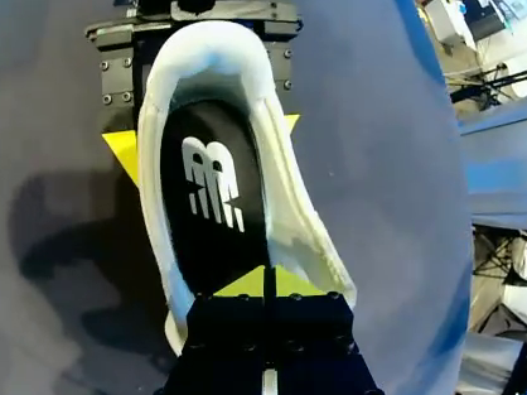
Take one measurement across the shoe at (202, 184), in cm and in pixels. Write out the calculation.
True size ≈ 7.1 cm
Opposite edges: (141, 201), (294, 159)
Apparent size = √((294 - 141)² + (201 - 159)²) = 159 px
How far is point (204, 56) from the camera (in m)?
0.086
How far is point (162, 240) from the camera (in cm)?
10.5
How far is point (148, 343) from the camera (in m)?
0.158
